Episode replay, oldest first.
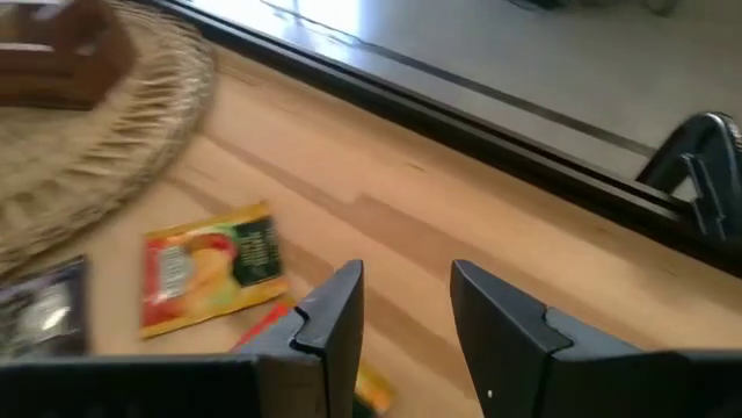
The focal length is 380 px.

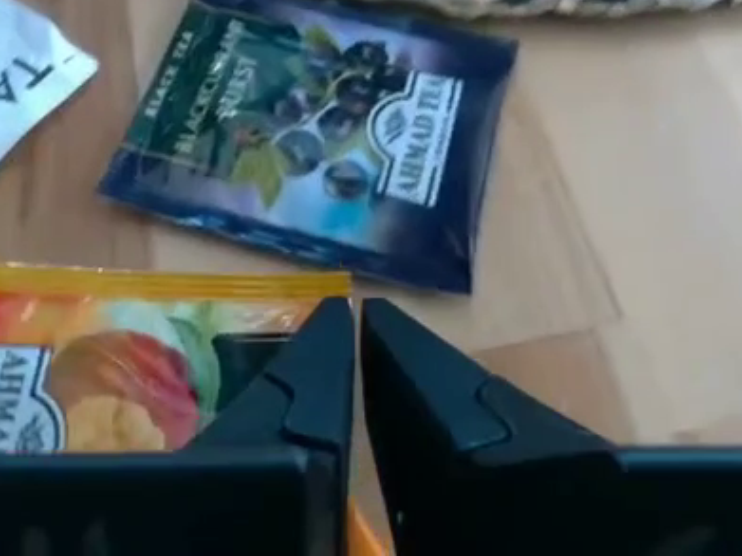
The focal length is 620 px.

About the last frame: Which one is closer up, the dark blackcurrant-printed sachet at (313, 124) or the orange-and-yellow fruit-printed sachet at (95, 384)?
orange-and-yellow fruit-printed sachet
